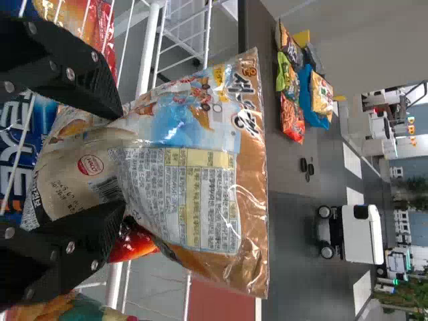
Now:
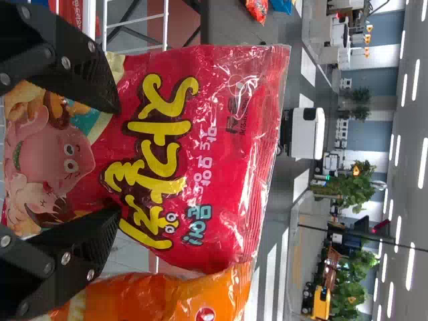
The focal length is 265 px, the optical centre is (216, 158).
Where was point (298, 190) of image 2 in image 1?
[360, 301]
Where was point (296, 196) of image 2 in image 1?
[359, 308]
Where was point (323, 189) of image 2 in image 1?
[392, 298]
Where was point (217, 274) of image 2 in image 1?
out of view
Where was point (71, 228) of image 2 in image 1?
on the gripper
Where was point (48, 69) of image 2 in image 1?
on the gripper
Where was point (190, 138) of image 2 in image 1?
out of view
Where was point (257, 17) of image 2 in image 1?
[295, 138]
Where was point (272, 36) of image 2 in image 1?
[312, 150]
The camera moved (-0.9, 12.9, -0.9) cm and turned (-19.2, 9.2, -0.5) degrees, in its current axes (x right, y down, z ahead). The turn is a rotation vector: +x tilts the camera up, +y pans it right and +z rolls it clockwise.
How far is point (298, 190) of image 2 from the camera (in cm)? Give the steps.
In image 1: (360, 301)
Lens distortion: small
Without the rotation = (360, 301) rotated by (19.2, -9.2, 0.5) degrees = (296, 196)
Disparity in y = 196 − 190 = 6 px, too small to triangulate
Estimated depth ≈ 596.3 cm
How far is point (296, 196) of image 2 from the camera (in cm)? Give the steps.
In image 1: (359, 308)
Lens distortion: small
Without the rotation = (359, 308) rotated by (19.2, -9.2, 0.5) degrees = (295, 201)
Disparity in y = 201 − 196 = 5 px, too small to triangulate
Estimated depth ≈ 580.5 cm
